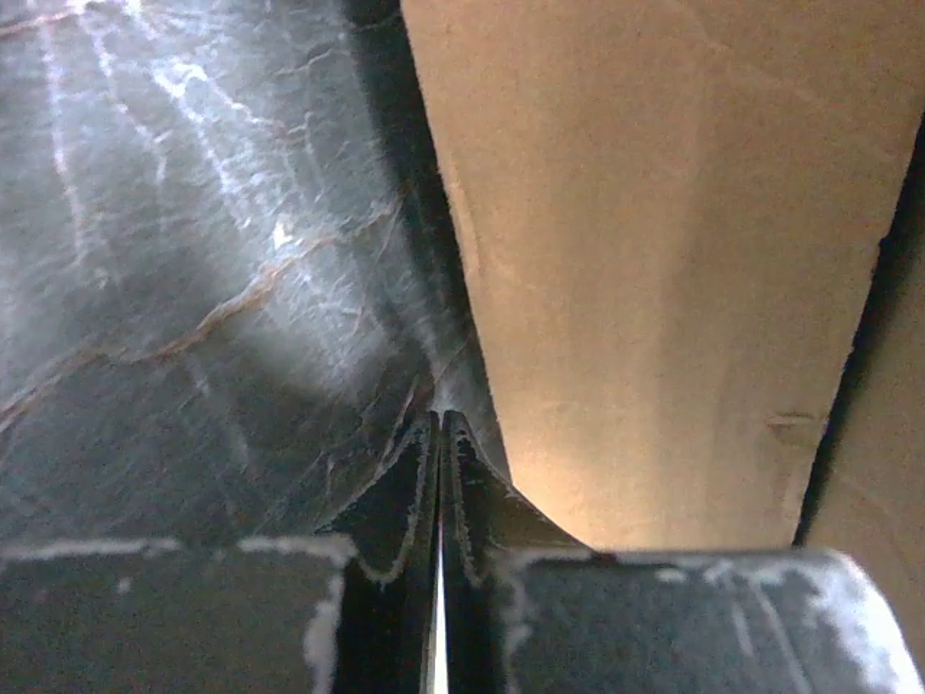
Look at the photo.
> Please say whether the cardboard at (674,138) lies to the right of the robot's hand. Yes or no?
yes
